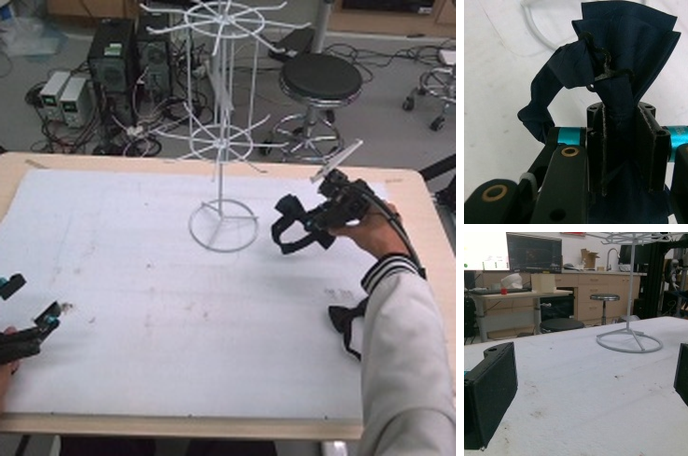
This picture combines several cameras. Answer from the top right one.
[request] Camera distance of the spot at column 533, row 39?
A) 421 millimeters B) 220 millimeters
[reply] B
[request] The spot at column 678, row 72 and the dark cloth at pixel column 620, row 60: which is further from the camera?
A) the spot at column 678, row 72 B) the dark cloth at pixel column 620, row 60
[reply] A
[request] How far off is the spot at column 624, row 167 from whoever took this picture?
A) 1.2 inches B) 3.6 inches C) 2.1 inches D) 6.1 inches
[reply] B
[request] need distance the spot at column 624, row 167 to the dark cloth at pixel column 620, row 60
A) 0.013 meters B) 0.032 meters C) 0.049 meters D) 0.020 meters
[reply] C
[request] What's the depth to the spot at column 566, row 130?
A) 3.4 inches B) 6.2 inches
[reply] A
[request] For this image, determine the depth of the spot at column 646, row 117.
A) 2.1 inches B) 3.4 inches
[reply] B
